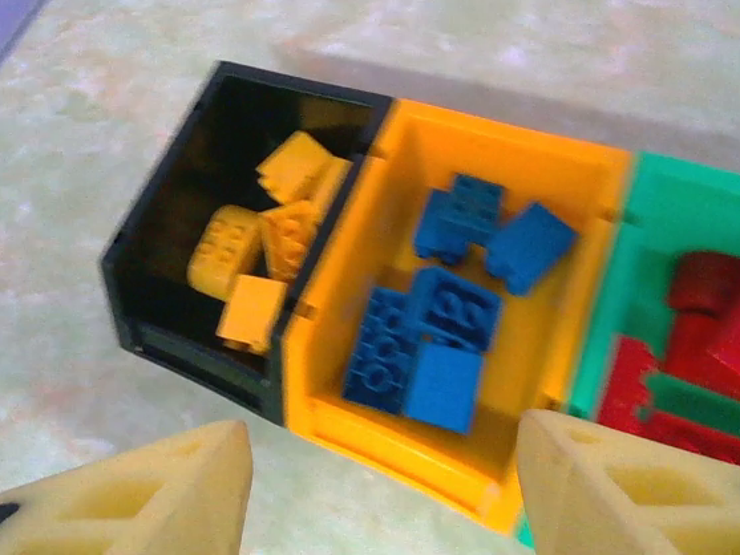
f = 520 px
Please tell me the depth of the orange bin seen at (396, 438) as seen from the camera.
I'd estimate 9.6 inches.
How far is it from the fingertips to the green bin seen at (688, 183)?
8.0 inches from the fingertips.
how far to the black bin seen at (157, 219) from the fingertips
About 9.6 inches.
How far should you strafe to line up with the orange bin seen at (396, 438)?
Best guess: 0.4 inches right.
